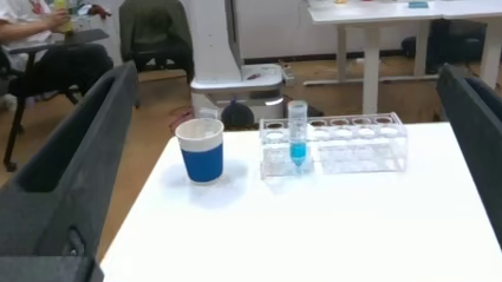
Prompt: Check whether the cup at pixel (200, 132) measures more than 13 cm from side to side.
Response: Nope

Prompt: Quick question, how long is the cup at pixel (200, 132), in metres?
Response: 0.102 m

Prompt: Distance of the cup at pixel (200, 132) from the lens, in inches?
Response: 24.6 in

